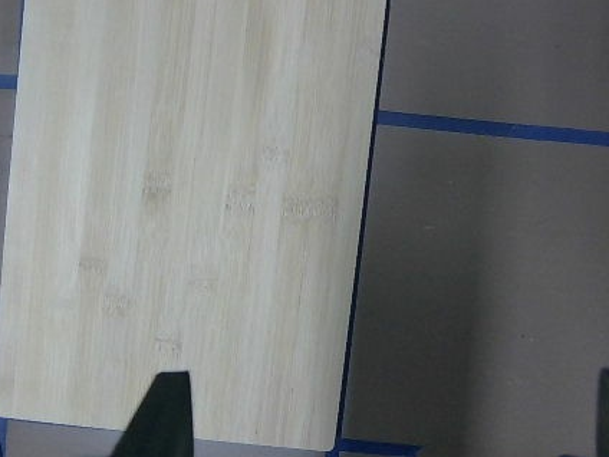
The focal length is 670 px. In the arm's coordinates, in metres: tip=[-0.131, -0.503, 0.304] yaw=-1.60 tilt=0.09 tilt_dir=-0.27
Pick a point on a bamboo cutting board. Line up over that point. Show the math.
Bamboo cutting board: pixel (197, 97)
Where the gripper would land: (350, 219)
Gap right in the picture ≈ -0.102 m
Gap up in the picture ≈ 0.087 m
Picture right, in the arm's axes = (cos(yaw), sin(yaw)) = (cos(-1.60), sin(-1.60)) = (-0.029, -1.000)
Picture up, in the arm's axes = (-sin(yaw), cos(yaw)) = (1.000, -0.029)
Move = gap right × picture right + gap up × picture up = -0.102 × (-0.029, -1.000) + 0.087 × (1.000, -0.029) = (0.090, 0.099) m
New position = tip + move = (-0.131, -0.503) + (0.090, 0.099) = (-0.041, -0.404) m
Length of the move = √(0.090² + 0.099²) = 0.134 m
Already lined up (within 0.02 m)? 0.134 ≥ 0.02, so no
